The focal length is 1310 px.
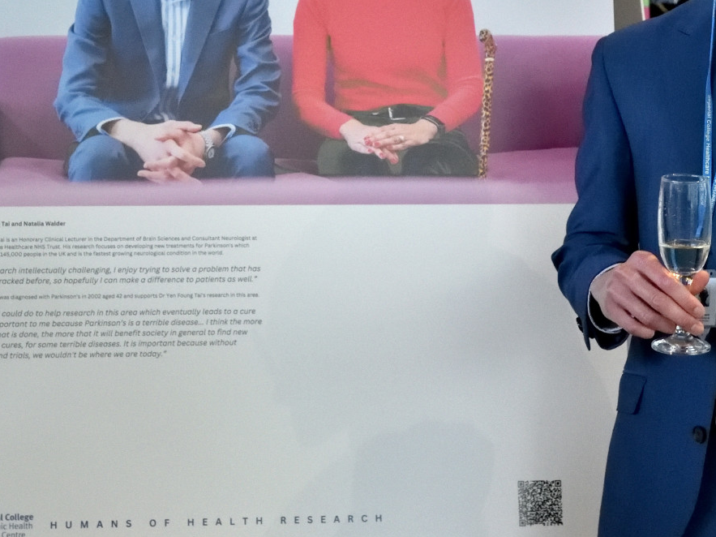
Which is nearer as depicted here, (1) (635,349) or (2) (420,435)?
(1) (635,349)

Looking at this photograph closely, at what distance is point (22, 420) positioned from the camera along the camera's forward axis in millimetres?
2217

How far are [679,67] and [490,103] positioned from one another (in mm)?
534

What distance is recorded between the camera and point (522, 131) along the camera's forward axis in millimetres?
2406

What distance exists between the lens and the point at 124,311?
88.0 inches

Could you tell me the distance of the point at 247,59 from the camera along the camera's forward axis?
7.51ft

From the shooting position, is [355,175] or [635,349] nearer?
[635,349]

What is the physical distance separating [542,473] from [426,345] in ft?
1.00

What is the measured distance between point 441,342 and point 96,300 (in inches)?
24.1

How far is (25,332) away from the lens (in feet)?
7.24

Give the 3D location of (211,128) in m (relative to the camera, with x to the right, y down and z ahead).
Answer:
(-0.26, -0.24, 2.27)

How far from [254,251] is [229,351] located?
0.18 m

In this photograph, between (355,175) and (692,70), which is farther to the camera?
(355,175)

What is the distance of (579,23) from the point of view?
2.43m

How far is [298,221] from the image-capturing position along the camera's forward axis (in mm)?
2295

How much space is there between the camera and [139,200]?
2.24m

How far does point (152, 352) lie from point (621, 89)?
2.94ft

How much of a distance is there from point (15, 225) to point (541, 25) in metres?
1.02

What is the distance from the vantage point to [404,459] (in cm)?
234

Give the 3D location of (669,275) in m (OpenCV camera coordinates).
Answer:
(0.39, 0.01, 1.71)

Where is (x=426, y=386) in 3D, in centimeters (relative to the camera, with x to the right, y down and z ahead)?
(12, 21, 235)
